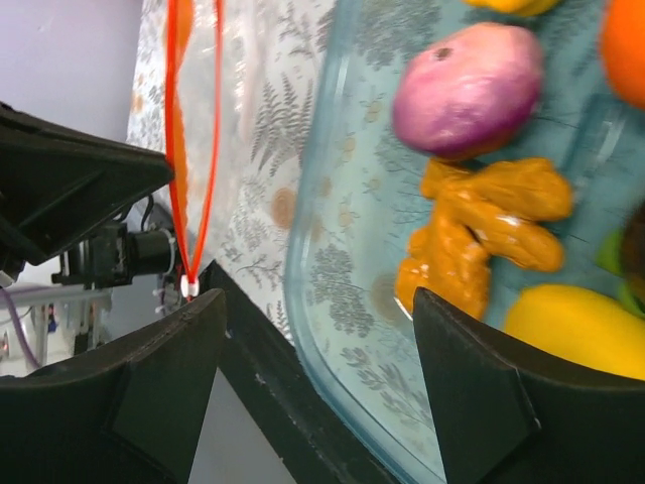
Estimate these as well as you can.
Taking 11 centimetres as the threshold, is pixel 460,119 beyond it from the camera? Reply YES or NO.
YES.

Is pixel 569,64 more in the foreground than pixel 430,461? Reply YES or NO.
YES.

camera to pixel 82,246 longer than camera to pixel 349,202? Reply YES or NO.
YES.

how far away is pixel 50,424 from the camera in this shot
5.5 centimetres.

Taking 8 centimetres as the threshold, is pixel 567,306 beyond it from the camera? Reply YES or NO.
YES.

